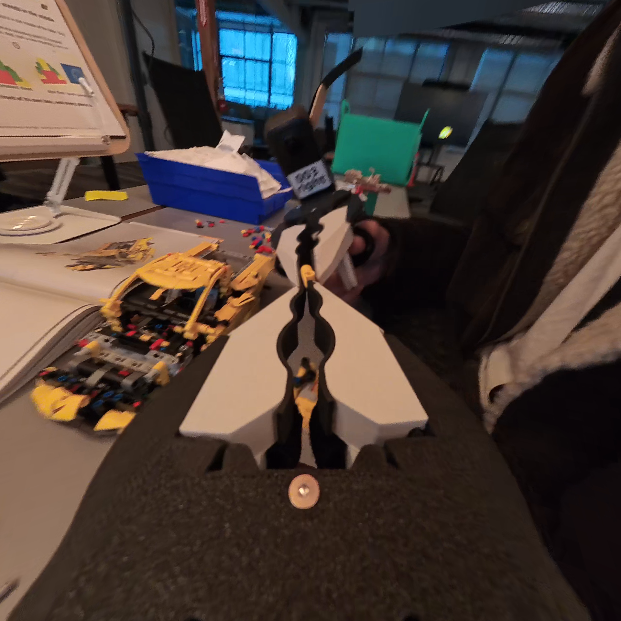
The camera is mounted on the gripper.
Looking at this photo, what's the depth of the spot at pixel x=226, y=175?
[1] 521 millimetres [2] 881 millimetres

[1]

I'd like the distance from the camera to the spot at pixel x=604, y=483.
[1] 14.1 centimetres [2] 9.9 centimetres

[1]

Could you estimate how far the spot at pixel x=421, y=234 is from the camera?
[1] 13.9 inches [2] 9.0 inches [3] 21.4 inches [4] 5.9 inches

[1]

